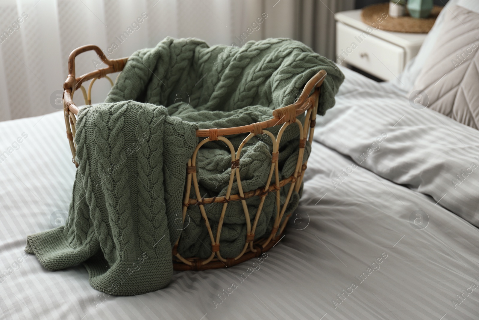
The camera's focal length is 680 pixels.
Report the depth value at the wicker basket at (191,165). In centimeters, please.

126 cm

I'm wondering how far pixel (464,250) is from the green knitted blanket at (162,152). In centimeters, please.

64 cm

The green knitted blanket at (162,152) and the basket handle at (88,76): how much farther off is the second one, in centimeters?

28 cm

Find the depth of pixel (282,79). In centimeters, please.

143 cm

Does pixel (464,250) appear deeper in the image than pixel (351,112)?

Nope

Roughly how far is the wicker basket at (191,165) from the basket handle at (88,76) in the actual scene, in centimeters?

42 cm

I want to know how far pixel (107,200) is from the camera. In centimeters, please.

125 cm

